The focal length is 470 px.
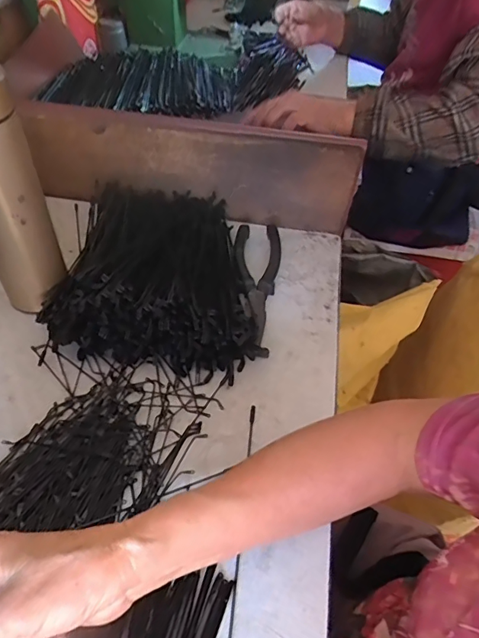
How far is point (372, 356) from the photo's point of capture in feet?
2.199

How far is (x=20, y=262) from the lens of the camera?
43.6 cm

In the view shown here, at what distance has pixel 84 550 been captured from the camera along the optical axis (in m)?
0.237

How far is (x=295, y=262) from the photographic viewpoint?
544mm

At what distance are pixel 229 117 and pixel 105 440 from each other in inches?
23.51

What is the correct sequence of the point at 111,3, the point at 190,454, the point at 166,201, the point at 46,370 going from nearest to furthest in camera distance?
the point at 190,454, the point at 46,370, the point at 166,201, the point at 111,3

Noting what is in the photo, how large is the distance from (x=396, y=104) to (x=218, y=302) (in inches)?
16.93

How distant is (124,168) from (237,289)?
218mm

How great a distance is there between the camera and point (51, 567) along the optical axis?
0.755ft

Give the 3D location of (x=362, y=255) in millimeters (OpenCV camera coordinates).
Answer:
(209, -108, 802)

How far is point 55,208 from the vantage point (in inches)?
23.44

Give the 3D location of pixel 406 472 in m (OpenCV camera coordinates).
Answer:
(0.112, 0.103, 0.314)

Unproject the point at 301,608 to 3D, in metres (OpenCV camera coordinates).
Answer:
(0.042, 0.198, 0.318)

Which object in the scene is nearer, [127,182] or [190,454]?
[190,454]

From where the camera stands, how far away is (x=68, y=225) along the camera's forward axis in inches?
22.01

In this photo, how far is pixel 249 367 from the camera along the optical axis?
1.452 feet

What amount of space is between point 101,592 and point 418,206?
2.983ft

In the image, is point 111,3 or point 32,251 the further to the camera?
point 111,3

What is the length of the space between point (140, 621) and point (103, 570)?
92 millimetres

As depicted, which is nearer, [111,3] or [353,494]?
[353,494]

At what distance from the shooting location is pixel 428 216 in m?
0.975

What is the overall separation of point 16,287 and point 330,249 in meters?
0.347

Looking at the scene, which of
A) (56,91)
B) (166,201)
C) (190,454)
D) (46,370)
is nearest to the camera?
(190,454)
